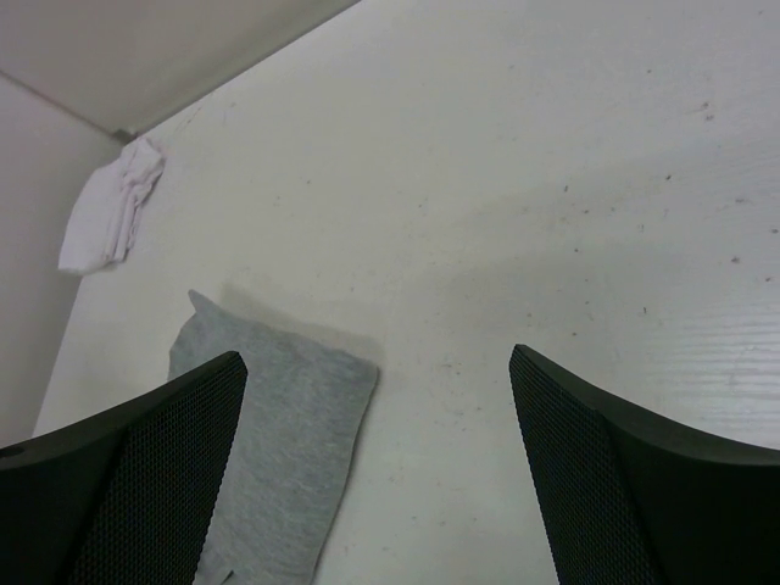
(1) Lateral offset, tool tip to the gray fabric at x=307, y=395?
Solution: The arm's lateral step to align the jaws with the gray fabric at x=307, y=395 is 5.1 centimetres to the left.
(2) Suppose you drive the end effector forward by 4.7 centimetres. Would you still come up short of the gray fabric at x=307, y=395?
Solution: Yes
